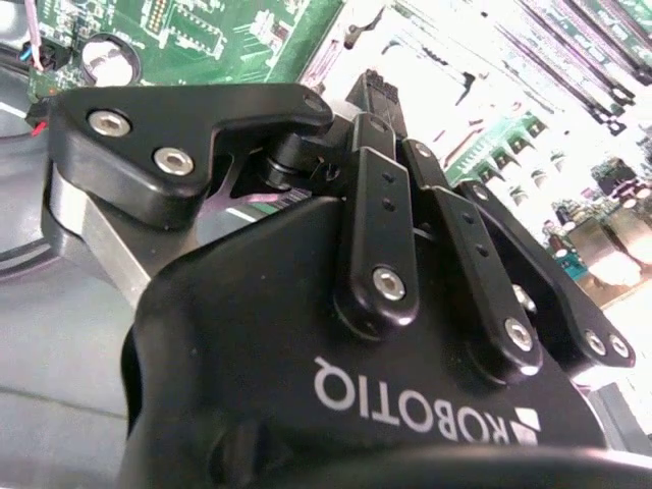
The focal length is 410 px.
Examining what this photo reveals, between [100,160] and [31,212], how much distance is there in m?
0.117

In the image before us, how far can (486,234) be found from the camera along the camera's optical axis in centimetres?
9.0

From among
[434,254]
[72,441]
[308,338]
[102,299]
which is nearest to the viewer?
[308,338]

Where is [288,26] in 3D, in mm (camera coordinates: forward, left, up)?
(161, 15, 87)

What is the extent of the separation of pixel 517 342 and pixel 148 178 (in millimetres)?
66

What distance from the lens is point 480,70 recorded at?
0.552ft

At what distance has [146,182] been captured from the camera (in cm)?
6.6

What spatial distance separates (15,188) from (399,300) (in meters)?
0.165

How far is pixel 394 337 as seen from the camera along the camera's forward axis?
2.53 inches

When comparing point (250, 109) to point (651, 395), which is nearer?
point (250, 109)

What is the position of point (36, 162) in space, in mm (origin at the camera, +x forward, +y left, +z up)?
(169, 122, 34)

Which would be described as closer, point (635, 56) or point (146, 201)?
point (146, 201)

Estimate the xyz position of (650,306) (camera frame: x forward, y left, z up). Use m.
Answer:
(0.210, -0.170, -0.033)

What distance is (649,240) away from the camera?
0.673ft

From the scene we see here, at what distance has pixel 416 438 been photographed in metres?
0.053

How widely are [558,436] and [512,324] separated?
0.019 m

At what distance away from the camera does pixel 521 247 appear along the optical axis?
0.100 meters

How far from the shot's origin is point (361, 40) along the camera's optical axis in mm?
158

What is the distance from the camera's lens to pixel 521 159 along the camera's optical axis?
199 millimetres

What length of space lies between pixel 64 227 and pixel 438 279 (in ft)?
0.247

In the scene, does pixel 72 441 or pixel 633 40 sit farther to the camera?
pixel 633 40

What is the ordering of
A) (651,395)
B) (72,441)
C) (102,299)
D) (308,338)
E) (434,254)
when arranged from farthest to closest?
(651,395), (102,299), (72,441), (434,254), (308,338)
